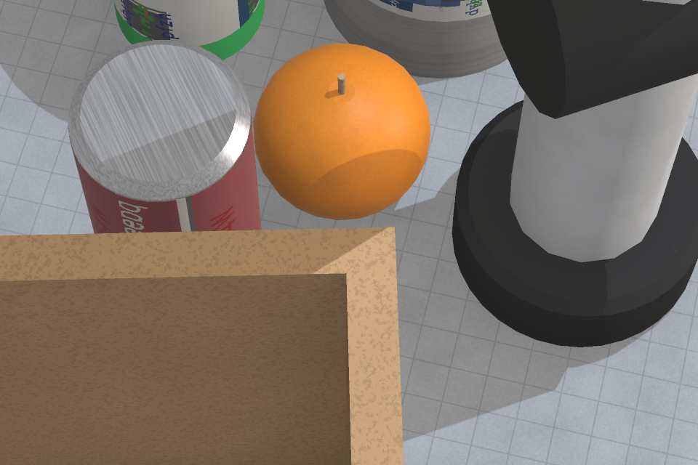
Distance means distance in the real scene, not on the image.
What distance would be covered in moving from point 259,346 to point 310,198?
0.13 m

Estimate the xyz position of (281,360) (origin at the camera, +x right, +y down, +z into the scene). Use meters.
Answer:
(-0.019, 0.036, 0.570)

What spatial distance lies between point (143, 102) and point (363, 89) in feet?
0.37

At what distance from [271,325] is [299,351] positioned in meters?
0.02

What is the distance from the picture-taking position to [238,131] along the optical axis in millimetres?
577

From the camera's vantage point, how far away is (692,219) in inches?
26.51

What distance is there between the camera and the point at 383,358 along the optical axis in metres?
0.51

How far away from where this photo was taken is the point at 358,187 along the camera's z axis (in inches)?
26.48

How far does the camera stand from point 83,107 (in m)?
0.58

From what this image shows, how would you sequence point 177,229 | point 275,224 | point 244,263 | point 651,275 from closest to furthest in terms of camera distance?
point 244,263, point 177,229, point 651,275, point 275,224

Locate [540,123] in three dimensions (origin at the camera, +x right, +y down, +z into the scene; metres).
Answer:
(0.058, -0.033, 0.605)

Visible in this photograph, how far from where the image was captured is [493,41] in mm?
721

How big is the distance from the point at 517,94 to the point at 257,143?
10.6 centimetres

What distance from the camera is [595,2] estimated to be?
0.52 meters

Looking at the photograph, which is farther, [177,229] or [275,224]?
[275,224]

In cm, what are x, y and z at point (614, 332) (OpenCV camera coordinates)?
(9.0, 3.4, 67.9)

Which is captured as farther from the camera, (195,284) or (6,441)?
(6,441)

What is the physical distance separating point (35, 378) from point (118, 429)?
49 mm

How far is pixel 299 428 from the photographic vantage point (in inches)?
24.48

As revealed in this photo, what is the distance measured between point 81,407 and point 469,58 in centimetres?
21.1

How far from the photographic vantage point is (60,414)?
606mm

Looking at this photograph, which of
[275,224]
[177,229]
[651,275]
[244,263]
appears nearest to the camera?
[244,263]
